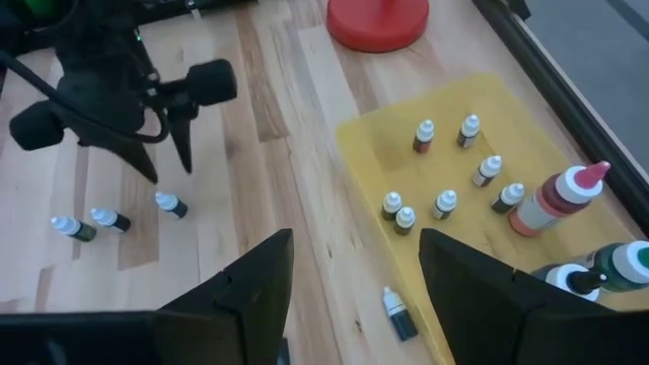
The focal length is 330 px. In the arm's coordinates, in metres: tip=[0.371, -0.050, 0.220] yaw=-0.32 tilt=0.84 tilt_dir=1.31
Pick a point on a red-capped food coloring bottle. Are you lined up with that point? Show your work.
Red-capped food coloring bottle: at (564, 196)
Spot straight below the gripper: (351, 316)
Offset right in the image ≈ 0.169 m
Offset up in the image ≈ 0.077 m
Image right, in the arm's axes = (cos(yaw), sin(yaw)) = (cos(-0.32), sin(-0.32)) = (0.949, -0.315)
Image up, in the arm's axes = (-sin(yaw), cos(yaw)) = (0.315, 0.949)
Move = offset right × image right + offset up × image up = 0.169 × (0.949, -0.315) + 0.077 × (0.315, 0.949) = (0.185, 0.020) m
New position = tip + move = (0.371, -0.050) + (0.185, 0.020) = (0.556, -0.030) m
Distance to move = √(0.185² + 0.020²) = 0.186 m
Lined up (within 0.02 m)? 0.186 ≥ 0.02, so no
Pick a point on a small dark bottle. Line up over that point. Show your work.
Small dark bottle: at (66, 224)
Spot straight below the gripper: (351, 316)
Offset right in the image ≈ -0.293 m
Offset up in the image ≈ 0.086 m
Image right, in the arm's axes = (cos(yaw), sin(yaw)) = (cos(-0.32), sin(-0.32)) = (0.949, -0.315)
Image up, in the arm's axes = (-sin(yaw), cos(yaw)) = (0.315, 0.949)
Move = offset right × image right + offset up × image up = -0.293 × (0.949, -0.315) + 0.086 × (0.315, 0.949) = (-0.251, 0.174) m
New position = tip + move = (0.371, -0.050) + (-0.251, 0.174) = (0.120, 0.124) m
Distance to move = √((-0.251)² + 0.174²) = 0.305 m
Lined up before the move (within 0.02 m)? 0.305 ≥ 0.02, so no
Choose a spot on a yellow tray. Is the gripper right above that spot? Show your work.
Yellow tray: at (386, 166)
Spot straight below the gripper: (351, 316)
Offset right in the image ≈ 0.046 m
Offset up in the image ≈ 0.161 m
Image right, in the arm's axes = (cos(yaw), sin(yaw)) = (cos(-0.32), sin(-0.32)) = (0.949, -0.315)
Image up, in the arm's axes = (-sin(yaw), cos(yaw)) = (0.315, 0.949)
Move = offset right × image right + offset up × image up = 0.046 × (0.949, -0.315) + 0.161 × (0.315, 0.949) = (0.094, 0.138) m
New position = tip + move = (0.371, -0.050) + (0.094, 0.138) = (0.465, 0.088) m
Distance to move = √(0.094² + 0.138²) = 0.167 m
Lined up (within 0.02 m)? 0.167 ≥ 0.02, so no
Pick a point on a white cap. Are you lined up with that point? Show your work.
White cap: at (632, 269)
Spot straight below the gripper: (351, 316)
Offset right in the image ≈ 0.194 m
Offset up in the image ≈ 0.019 m
Image right, in the arm's axes = (cos(yaw), sin(yaw)) = (cos(-0.32), sin(-0.32)) = (0.949, -0.315)
Image up, in the arm's axes = (-sin(yaw), cos(yaw)) = (0.315, 0.949)
Move = offset right × image right + offset up × image up = 0.194 × (0.949, -0.315) + 0.019 × (0.315, 0.949) = (0.190, -0.043) m
New position = tip + move = (0.371, -0.050) + (0.190, -0.043) = (0.561, -0.093) m
Distance to move = √(0.190² + (-0.043)²) = 0.195 m
Lined up (within 0.02 m)? 0.195 ≥ 0.02, so no
